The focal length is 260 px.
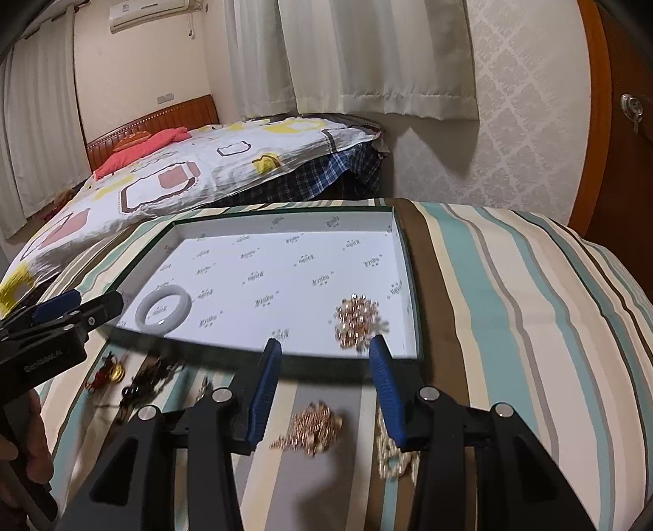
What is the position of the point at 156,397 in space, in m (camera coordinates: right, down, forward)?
(-0.142, 0.108, 0.162)

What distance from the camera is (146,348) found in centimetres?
19.3

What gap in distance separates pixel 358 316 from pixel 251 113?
1570 mm

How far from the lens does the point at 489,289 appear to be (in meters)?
0.229

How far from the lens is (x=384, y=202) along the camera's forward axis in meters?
0.427

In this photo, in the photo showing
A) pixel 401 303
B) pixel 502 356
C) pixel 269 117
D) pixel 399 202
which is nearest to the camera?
pixel 502 356

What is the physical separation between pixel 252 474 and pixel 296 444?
37mm

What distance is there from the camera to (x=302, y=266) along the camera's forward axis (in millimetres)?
284

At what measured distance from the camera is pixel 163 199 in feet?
1.937

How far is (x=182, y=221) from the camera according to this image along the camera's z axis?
0.355 metres

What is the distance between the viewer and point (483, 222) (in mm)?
336

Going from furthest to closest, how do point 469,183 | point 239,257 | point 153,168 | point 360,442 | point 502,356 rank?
point 153,168 > point 469,183 > point 239,257 > point 502,356 > point 360,442

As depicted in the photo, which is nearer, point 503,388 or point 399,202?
point 503,388

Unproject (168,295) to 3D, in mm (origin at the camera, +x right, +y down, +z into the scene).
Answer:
(-185, 33, 264)

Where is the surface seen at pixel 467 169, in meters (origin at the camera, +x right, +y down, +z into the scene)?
(0.444, -0.309, 0.699)

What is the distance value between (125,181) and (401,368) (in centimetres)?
106.4

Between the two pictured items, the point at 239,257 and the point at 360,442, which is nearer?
the point at 360,442

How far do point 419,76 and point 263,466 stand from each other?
0.868m

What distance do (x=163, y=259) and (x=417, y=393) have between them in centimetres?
37.9

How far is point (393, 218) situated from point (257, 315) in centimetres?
19.4

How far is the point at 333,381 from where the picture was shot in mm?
172

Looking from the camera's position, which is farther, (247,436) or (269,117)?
(269,117)

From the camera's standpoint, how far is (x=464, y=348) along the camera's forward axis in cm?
17.8
